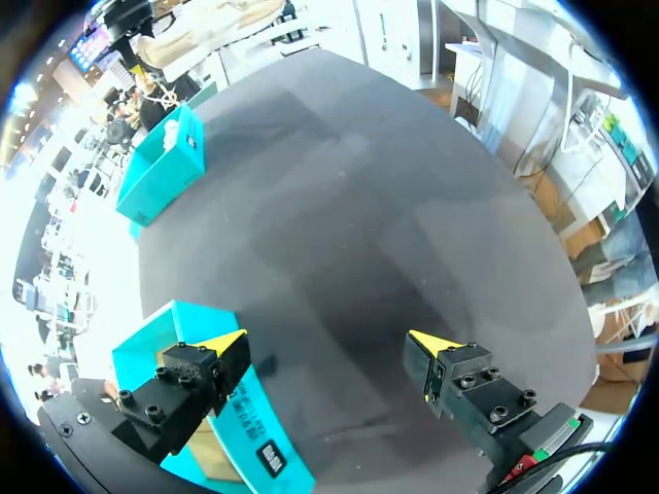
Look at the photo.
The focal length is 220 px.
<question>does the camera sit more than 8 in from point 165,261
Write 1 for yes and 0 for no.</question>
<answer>1</answer>
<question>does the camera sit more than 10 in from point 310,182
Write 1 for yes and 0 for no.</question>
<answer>1</answer>
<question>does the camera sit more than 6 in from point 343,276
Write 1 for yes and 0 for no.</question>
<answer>1</answer>
